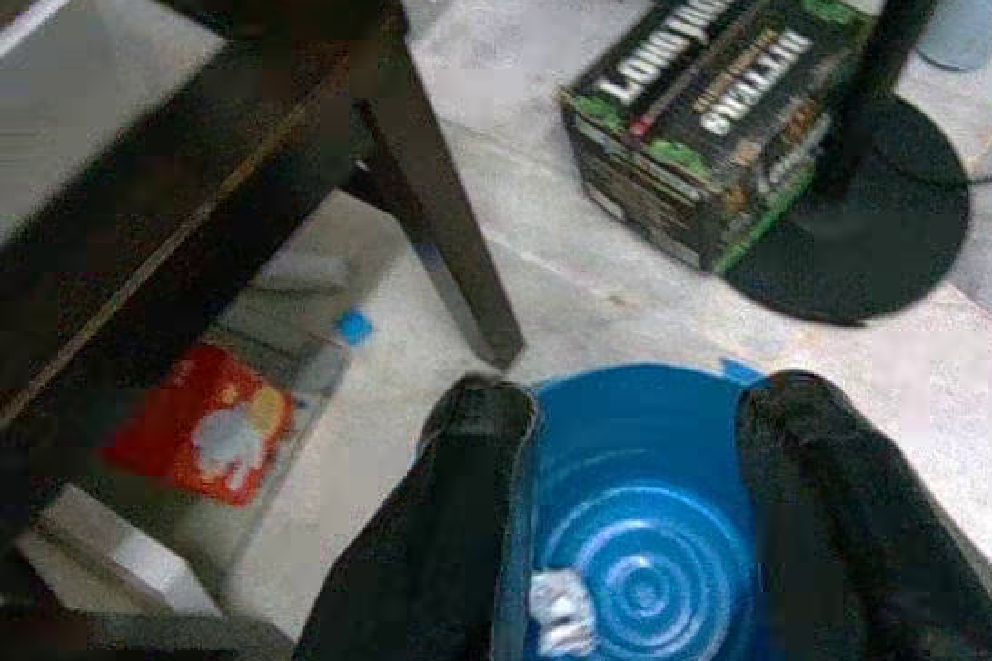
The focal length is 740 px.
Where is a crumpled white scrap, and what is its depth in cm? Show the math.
Position in the image: (560, 609)
Edge pixels: (559, 571), (563, 654)
Apparent span = sqrt((563 - 559)^2 + (654 - 571)^2) = 83 px
True span ≈ 6.6 cm
Distance from the camera = focal length * true span / apparent span = 740 * 6.6 / 83 = 58.8 cm
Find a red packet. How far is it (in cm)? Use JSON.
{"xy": [198, 436], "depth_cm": 58.9}
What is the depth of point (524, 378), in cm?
72.3
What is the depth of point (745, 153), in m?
0.606
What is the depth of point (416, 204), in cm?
45.6
